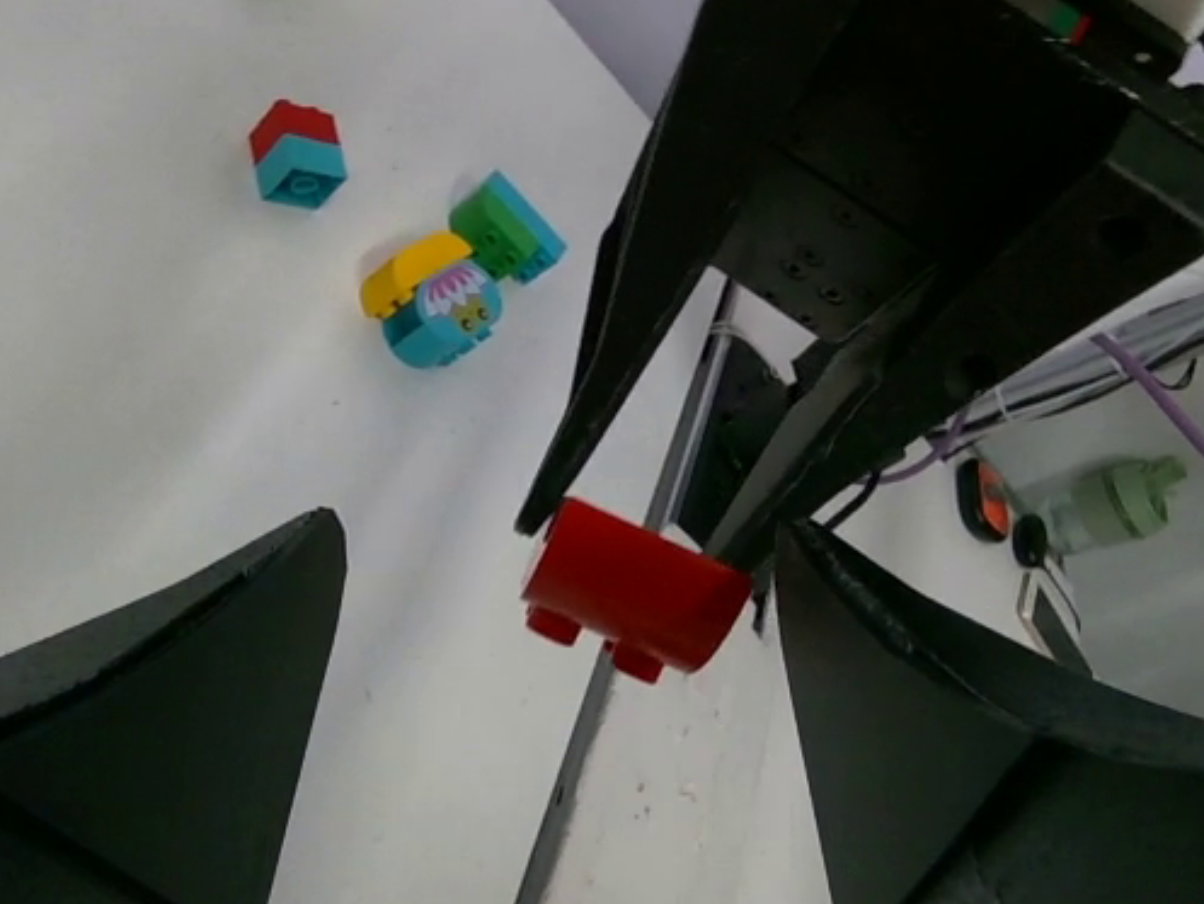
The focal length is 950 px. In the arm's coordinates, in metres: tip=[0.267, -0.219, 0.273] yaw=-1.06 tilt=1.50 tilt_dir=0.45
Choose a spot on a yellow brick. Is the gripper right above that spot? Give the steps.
Yellow brick: pixel (393, 282)
Going straight down, the gripper lands at: (47, 792)
Gap right in the picture ≈ 0.075 m
Gap up in the picture ≈ 0.251 m
Picture right, in the arm's axes = (cos(yaw), sin(yaw)) = (cos(-1.06), sin(-1.06)) = (0.489, -0.872)
Picture up, in the arm's axes = (-sin(yaw), cos(yaw)) = (0.872, 0.489)
Move = gap right * picture right + gap up * picture up = 0.075 * (0.489, -0.872) + 0.251 * (0.872, 0.489) = (0.256, 0.057) m
New position = tip + move = (0.267, -0.219) + (0.256, 0.057) = (0.523, -0.162) m
Distance to move = sqrt(0.256^2 + 0.057^2) = 0.262 m
Lined up (within 0.02 m)? 0.262 >= 0.02, so no
